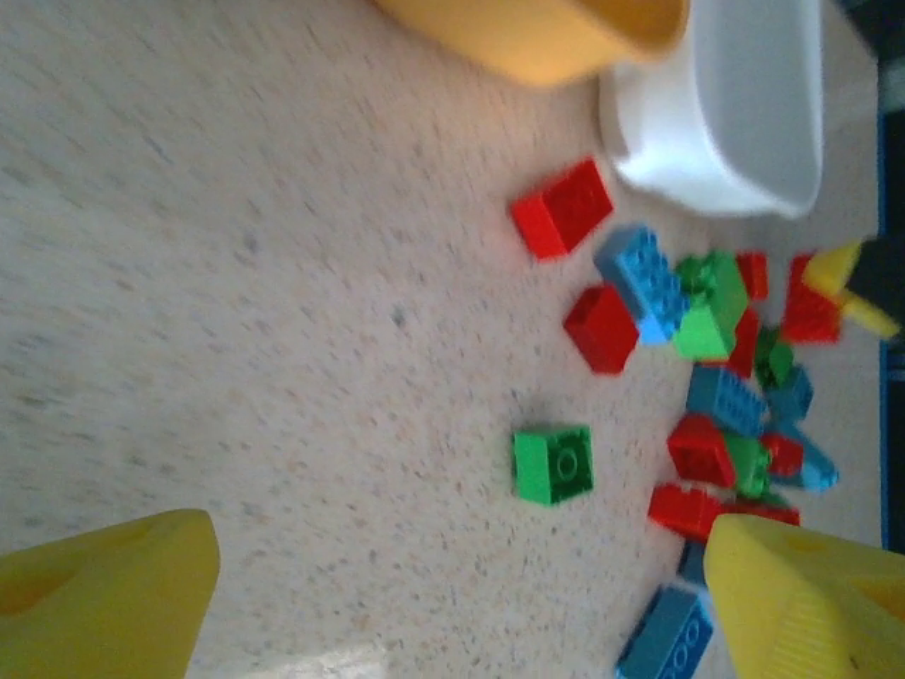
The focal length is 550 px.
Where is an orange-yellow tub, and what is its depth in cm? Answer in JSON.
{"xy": [545, 43], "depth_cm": 21.8}
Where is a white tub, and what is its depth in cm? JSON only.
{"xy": [693, 135], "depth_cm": 26.3}
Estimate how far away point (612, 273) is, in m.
0.299
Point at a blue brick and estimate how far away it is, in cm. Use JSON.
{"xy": [717, 392], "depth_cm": 34.8}
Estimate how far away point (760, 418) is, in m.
0.375
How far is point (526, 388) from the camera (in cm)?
26.8
